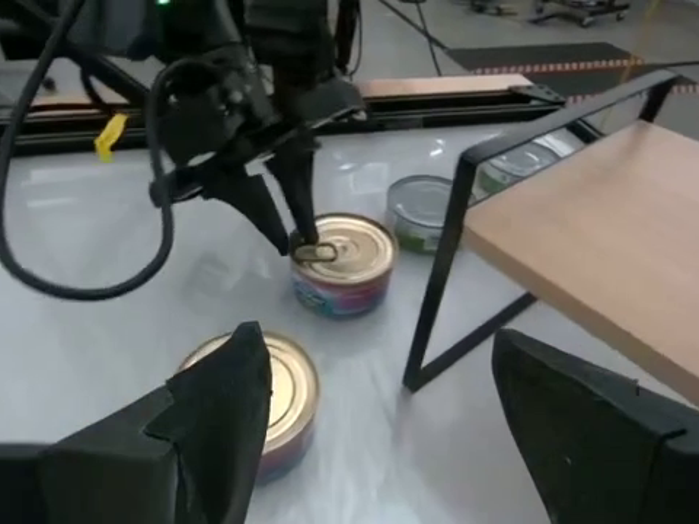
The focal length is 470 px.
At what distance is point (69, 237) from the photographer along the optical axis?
43.4 cm

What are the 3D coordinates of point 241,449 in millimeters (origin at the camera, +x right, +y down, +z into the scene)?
(-19, 33, 83)

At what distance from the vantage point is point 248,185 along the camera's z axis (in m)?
0.36

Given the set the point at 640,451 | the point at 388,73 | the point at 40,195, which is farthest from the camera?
the point at 388,73

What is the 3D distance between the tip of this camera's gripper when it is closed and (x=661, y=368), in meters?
0.13

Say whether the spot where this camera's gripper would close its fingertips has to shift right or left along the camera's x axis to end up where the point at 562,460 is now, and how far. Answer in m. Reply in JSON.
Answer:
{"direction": "right", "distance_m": 0.028}

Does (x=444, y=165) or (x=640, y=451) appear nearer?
(x=640, y=451)

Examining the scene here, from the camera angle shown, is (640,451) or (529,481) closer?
(640,451)

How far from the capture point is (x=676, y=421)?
6.4 centimetres

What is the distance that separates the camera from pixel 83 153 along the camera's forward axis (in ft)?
1.80

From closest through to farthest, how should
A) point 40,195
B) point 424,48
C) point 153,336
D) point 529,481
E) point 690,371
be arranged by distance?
point 690,371, point 529,481, point 153,336, point 40,195, point 424,48

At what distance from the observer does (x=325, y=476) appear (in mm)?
282

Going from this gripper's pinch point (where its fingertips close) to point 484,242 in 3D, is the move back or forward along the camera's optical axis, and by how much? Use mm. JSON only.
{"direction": "forward", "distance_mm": 113}

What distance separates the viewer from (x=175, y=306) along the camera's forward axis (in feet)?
1.24

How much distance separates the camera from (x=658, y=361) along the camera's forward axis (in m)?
0.18

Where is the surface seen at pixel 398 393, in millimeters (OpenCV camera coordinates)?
(34, 92, 329)

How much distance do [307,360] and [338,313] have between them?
0.09 meters

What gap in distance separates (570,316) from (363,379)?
0.564ft

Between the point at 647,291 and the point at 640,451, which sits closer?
the point at 640,451

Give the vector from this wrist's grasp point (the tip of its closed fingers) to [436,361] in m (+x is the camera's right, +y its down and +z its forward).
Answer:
(0.055, 0.054, 0.238)

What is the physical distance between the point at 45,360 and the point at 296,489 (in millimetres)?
206

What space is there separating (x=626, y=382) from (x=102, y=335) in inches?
14.28

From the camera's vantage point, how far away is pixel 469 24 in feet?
12.66

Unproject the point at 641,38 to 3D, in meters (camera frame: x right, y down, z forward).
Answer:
(2.351, -1.802, 3.813)

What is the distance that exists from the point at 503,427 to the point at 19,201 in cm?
49.8

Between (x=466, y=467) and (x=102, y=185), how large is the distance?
452 mm

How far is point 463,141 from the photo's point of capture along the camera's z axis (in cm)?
62.8
